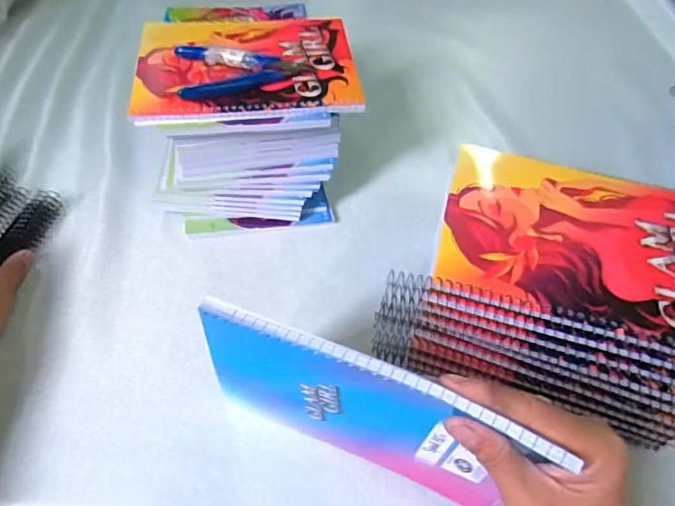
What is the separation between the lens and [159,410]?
14.50 inches

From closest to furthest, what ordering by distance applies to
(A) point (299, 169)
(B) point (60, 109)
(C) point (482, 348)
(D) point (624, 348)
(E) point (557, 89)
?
(D) point (624, 348)
(C) point (482, 348)
(A) point (299, 169)
(B) point (60, 109)
(E) point (557, 89)

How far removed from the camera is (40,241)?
1.458 feet

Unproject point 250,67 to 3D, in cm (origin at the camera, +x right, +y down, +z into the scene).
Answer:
(-7.9, -16.5, 44.0)

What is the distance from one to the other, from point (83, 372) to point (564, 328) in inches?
13.90

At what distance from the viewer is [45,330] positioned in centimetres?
39.4

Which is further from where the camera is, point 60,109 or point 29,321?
point 60,109

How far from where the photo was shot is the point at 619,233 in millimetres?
387

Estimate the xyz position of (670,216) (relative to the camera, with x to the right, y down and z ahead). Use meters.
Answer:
(0.237, -0.025, 0.402)

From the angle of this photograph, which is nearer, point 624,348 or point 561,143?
point 624,348

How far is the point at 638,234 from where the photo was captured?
0.389m

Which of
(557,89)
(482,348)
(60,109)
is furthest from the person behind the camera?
(557,89)

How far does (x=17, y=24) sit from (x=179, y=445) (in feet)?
2.157

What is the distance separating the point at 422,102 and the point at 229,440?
1.524 feet

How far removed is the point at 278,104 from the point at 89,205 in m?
0.228

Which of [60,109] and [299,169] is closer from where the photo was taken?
[299,169]

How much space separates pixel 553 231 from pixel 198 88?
0.303 meters

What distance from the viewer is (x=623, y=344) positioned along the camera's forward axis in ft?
1.115

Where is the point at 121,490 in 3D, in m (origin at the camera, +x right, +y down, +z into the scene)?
(-0.153, 0.168, 0.330)

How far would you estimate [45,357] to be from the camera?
1.245 feet

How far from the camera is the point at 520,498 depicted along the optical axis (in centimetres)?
25.0

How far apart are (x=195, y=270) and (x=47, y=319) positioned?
0.135 m

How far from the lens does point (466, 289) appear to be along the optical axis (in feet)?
1.129
